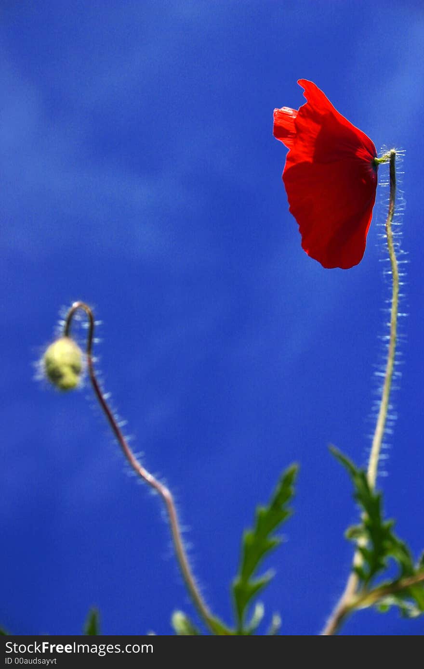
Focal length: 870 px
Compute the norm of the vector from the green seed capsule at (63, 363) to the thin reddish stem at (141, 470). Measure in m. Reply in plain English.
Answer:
Looks like 0.043 metres.
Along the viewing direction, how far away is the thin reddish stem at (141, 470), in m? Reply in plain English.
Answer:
Depth: 0.254 metres.
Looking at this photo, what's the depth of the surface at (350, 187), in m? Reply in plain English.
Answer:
Close to 0.356 metres.
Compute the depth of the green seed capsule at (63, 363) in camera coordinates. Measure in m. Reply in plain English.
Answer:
I'd estimate 0.270 metres.
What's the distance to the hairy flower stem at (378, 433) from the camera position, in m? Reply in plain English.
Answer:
That's 0.251 metres.
